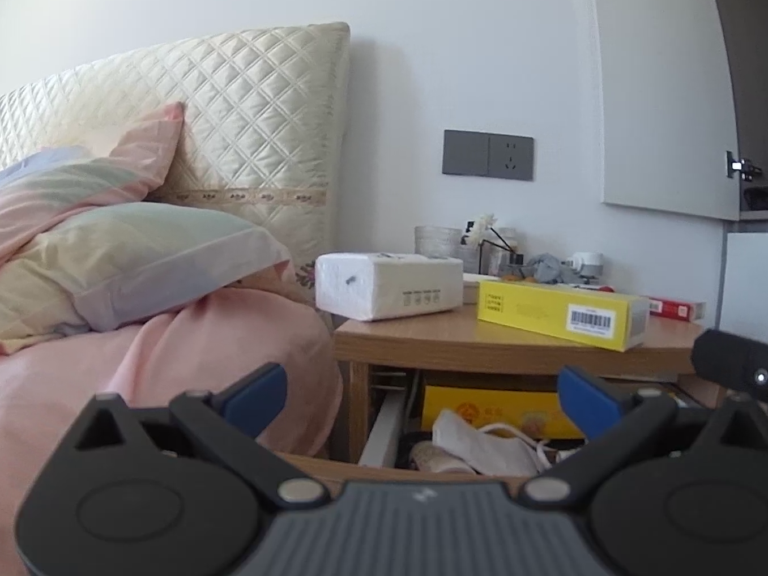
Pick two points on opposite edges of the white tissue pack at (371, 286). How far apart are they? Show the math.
Physical size ~ 15.6 cm
Edges: (315, 286), (463, 288)
Apparent size = sqrt((463 - 315)**2 + (288 - 286)**2) = 148 px
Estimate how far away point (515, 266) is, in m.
0.685
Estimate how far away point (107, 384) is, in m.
0.198
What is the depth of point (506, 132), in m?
0.752
